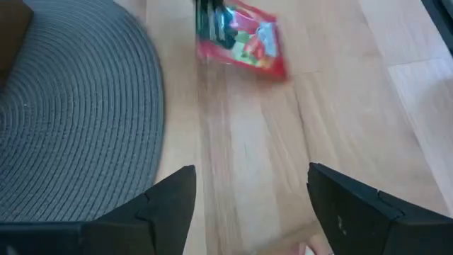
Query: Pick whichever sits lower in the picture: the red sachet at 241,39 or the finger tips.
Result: the finger tips
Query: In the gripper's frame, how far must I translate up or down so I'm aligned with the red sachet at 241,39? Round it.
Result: 0.06 meters up
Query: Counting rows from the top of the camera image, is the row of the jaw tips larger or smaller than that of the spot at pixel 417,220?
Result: smaller
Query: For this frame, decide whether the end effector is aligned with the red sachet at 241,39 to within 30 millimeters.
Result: nope
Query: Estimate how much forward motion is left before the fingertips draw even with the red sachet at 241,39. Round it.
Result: 0.07 meters
